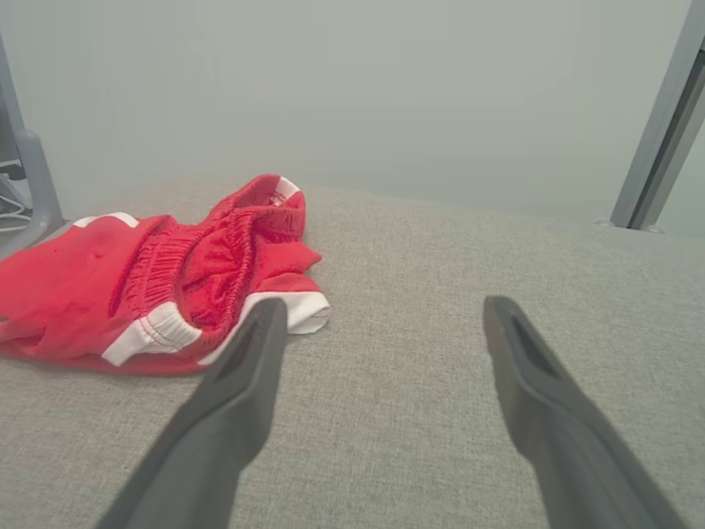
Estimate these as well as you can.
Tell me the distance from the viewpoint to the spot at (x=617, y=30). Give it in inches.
about 23 inches
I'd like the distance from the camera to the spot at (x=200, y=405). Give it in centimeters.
about 7 centimeters
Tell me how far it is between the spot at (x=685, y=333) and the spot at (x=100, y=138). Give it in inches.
about 33 inches
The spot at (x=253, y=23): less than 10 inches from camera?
nope
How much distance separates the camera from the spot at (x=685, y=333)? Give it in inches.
about 11 inches
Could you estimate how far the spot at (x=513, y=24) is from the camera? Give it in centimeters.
about 60 centimeters
